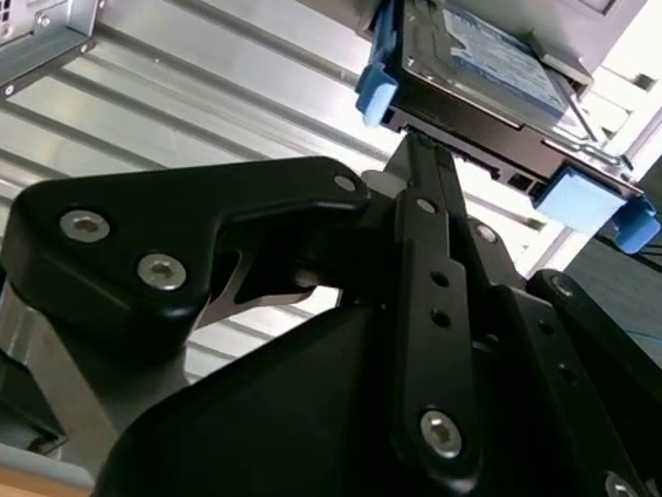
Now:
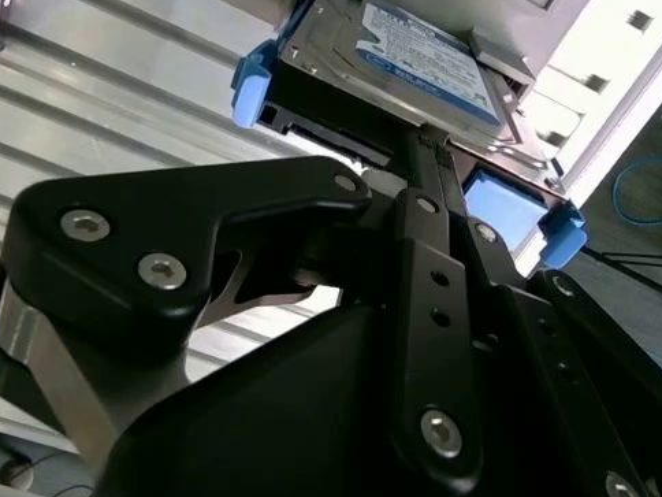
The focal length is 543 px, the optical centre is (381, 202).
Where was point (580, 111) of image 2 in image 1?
[629, 108]
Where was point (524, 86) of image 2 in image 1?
[583, 86]
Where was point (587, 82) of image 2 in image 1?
[636, 81]
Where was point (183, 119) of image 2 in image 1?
[256, 113]
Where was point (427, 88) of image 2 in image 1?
[513, 91]
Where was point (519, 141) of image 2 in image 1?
[594, 139]
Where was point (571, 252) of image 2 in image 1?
[643, 240]
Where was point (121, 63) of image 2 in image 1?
[201, 60]
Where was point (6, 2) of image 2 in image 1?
[101, 3]
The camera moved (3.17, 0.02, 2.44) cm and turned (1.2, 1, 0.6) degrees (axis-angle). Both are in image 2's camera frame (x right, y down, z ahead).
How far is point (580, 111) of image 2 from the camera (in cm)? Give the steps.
Same point in image 1: (629, 108)
Lens distortion: small
With the camera's turn undone = (629, 108) rotated by (-1.2, -1, -0.6) degrees = (616, 118)
Disparity in x = 616 - 580 = 36 px
Pixels from centre = 616 - 381 = 235 px
Depth = (focal length * move right - pixels from centre * move ahead) / disparity = (543 * 3.17 - 235 * 2.44) / 36 = (1721.31 - 573.4) / 36 = 1147.91 / 36 = 31.9 cm
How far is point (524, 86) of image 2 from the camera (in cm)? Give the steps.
Same point in image 1: (583, 86)
Lens distortion: small
With the camera's turn undone = (583, 86) rotated by (-1.2, -1, -0.6) degrees = (570, 96)
Disparity in x = 570 - 524 = 46 px
Pixels from centre = 570 - 381 = 189 px
Depth = (focal length * move right - pixels from centre * move ahead) / disparity = (543 * 3.17 - 189 * 2.44) / 46 = (1721.31 - 461.16) / 46 = 1260.15 / 46 = 27.4 cm
